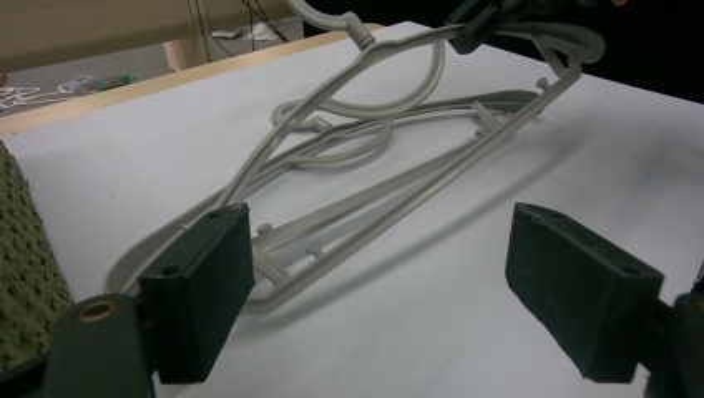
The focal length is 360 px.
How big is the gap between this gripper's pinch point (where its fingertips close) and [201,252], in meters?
0.058

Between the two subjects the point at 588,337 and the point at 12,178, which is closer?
the point at 588,337

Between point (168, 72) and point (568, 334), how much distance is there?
233.1cm

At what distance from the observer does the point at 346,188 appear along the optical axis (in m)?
0.302

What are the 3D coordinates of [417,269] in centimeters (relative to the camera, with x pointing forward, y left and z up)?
(24.1, -4.4, -4.7)

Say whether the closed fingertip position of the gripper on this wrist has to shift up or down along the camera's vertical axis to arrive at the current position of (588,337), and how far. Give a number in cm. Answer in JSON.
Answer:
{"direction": "down", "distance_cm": 2.0}

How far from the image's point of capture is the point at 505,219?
27.9cm

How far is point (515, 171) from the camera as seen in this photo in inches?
12.88

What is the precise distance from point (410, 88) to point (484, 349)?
1.090ft

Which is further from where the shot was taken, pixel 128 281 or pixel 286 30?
pixel 286 30

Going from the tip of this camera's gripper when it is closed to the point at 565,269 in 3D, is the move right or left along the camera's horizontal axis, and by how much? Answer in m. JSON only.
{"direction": "right", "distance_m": 0.037}

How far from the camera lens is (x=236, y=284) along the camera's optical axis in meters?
0.084

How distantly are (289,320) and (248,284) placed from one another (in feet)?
0.425

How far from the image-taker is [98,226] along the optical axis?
262mm

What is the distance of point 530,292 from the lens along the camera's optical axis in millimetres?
91

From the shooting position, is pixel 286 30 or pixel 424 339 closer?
pixel 424 339

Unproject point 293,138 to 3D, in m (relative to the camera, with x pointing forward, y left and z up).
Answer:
(0.358, 0.058, 0.061)

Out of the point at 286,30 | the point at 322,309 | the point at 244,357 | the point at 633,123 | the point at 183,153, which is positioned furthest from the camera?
the point at 286,30

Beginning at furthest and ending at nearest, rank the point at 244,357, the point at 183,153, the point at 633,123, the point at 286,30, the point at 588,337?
the point at 286,30
the point at 633,123
the point at 183,153
the point at 244,357
the point at 588,337

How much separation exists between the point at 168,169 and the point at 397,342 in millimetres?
242

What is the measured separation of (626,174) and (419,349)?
0.271m

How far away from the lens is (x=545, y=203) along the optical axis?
0.296 meters

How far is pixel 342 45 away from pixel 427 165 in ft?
1.058

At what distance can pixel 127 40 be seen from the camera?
4.826 ft

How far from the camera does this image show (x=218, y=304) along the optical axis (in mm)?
75

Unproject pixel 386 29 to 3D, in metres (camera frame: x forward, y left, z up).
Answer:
(0.616, -0.059, 0.293)

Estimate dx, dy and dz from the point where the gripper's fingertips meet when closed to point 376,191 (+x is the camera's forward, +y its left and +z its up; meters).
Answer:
(0.183, -0.010, 0.014)
